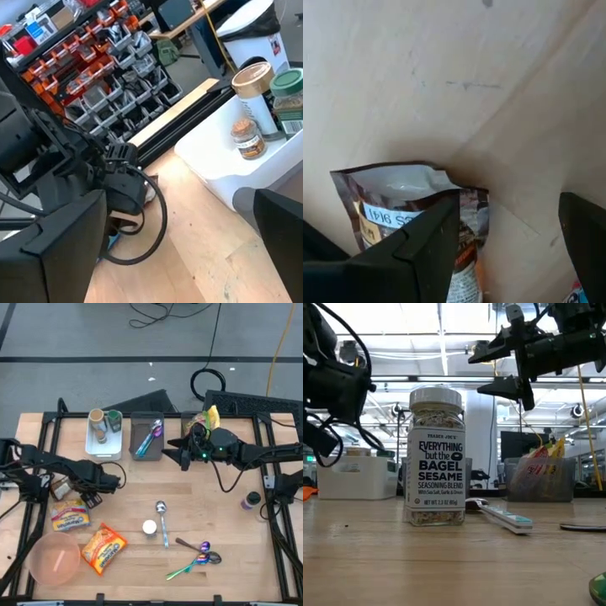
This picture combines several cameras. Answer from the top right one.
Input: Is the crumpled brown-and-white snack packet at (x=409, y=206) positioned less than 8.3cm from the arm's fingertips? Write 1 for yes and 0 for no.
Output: 1
